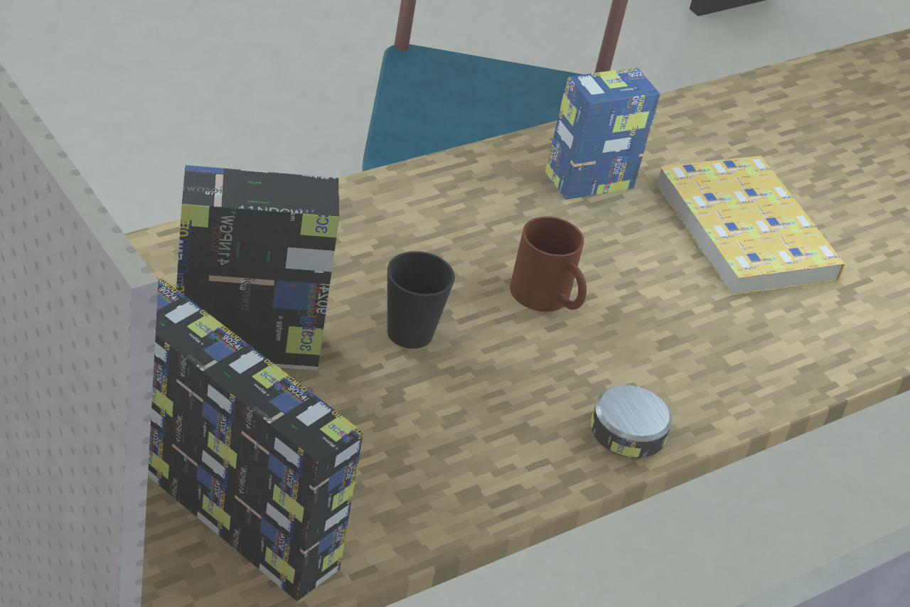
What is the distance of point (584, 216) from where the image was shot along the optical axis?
215.3 centimetres

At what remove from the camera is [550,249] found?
2029 mm

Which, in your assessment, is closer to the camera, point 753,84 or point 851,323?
point 851,323

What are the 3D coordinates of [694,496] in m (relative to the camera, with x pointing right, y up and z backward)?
(0.434, -0.349, -3.083)

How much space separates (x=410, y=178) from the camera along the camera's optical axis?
215.5cm

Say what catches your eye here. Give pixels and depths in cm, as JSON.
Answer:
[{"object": "can", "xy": [630, 421], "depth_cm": 183.4}]

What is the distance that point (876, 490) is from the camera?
10.396 ft

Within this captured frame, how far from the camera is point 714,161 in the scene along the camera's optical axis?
223.7 cm

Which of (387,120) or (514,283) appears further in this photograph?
(387,120)

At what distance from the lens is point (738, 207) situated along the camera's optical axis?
2.170 metres

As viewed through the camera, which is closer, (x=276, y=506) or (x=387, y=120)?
(x=276, y=506)

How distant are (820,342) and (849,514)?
1158 millimetres

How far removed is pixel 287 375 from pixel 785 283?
77.7 cm

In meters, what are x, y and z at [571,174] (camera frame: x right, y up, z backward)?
(0.147, 0.163, -2.146)

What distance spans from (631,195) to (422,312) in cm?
44.8

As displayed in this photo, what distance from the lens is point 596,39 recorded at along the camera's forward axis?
4.208m

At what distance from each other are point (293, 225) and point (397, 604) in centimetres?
120.9

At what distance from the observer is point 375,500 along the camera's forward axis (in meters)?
1.740
